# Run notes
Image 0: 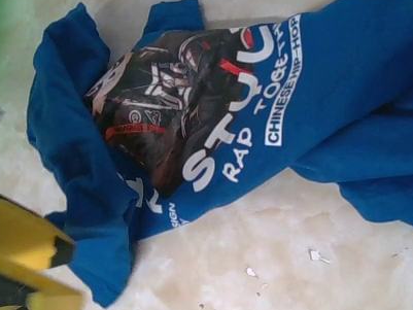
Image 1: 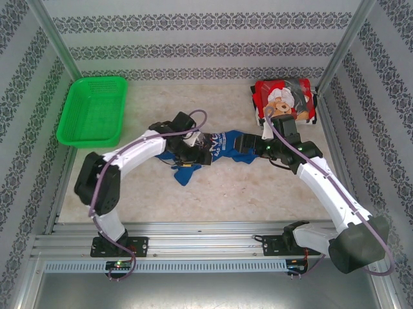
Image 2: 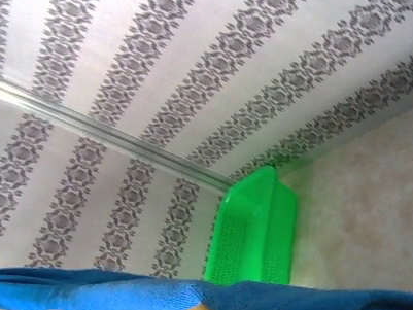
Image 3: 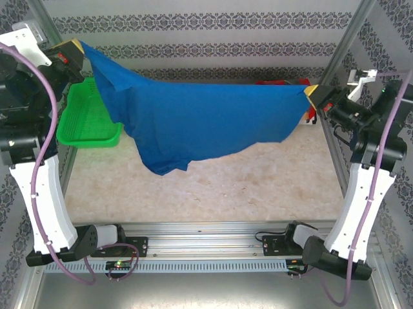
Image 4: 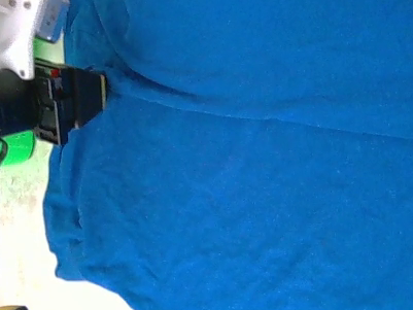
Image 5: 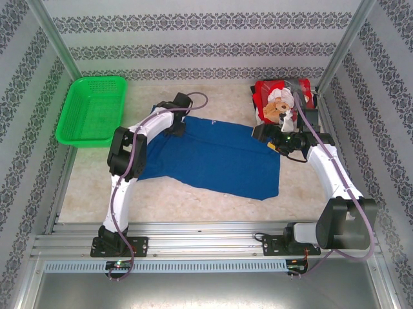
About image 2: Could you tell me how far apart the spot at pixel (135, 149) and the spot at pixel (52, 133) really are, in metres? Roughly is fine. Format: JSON {"answer_m": 0.20}
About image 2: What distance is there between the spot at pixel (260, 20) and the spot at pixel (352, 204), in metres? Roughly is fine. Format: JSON {"answer_m": 0.39}
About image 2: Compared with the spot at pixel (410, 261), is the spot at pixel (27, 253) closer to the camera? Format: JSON {"answer": false}
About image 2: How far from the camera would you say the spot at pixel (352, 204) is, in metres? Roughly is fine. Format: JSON {"answer_m": 0.78}
